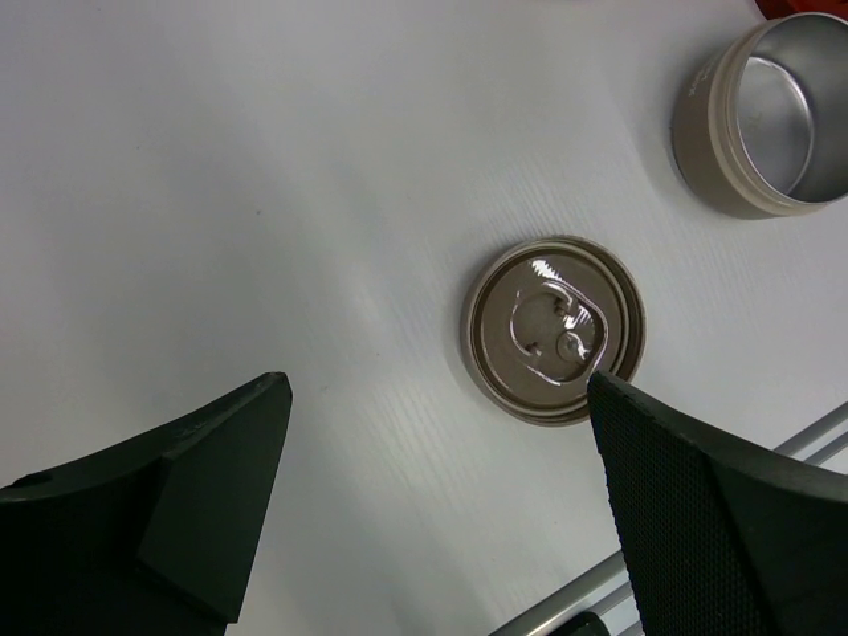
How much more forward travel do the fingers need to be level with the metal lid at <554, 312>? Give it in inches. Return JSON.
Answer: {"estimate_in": 5.1}
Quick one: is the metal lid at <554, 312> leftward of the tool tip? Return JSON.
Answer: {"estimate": false}
